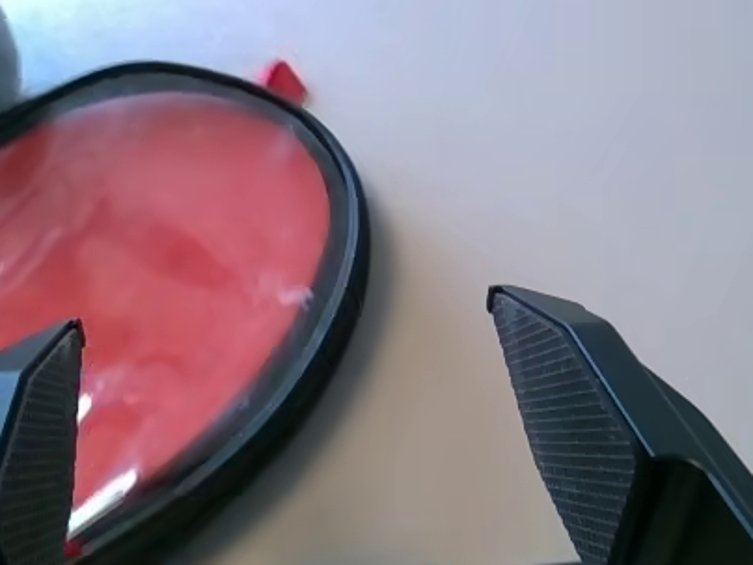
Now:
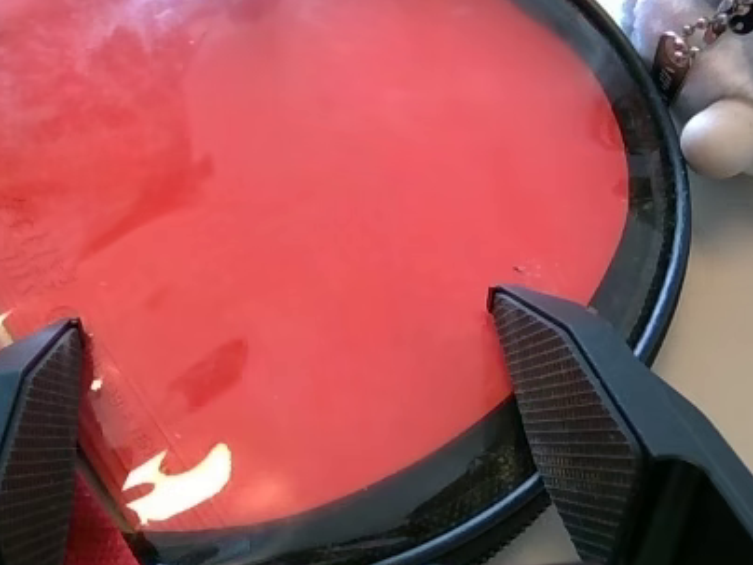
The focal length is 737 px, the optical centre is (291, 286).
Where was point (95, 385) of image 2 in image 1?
hidden
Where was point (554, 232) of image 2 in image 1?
[269, 248]
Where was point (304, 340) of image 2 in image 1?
[131, 369]
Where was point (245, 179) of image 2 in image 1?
[76, 290]
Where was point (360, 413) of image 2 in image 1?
[172, 397]
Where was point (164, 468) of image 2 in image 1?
hidden
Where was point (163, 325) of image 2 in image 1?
hidden
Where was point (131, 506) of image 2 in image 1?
hidden
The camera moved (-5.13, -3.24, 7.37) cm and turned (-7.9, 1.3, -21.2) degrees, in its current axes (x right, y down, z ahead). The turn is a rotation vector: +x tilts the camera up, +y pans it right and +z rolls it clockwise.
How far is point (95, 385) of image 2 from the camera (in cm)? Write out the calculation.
In image 1: hidden, so can't triangulate
Depth ≈ 12.4 cm
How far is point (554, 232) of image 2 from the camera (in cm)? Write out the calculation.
In image 1: (269, 248)
Lens distortion: small
With the camera's turn undone = (269, 248) rotated by (7.9, -1.3, 21.2) degrees = (286, 138)
Disparity in x = 286 - 554 = -268 px
Pixels from centre = 286 - 291 = -5 px
Depth = (focal length × move right - pixels from centre × move ahead) / disparity = (737 × (-5.13) - (-5) × 7.37) / (-268) = (-3780.81 - (-36.85)) / (-268) = -3743.96 / (-268) = 14.0 cm
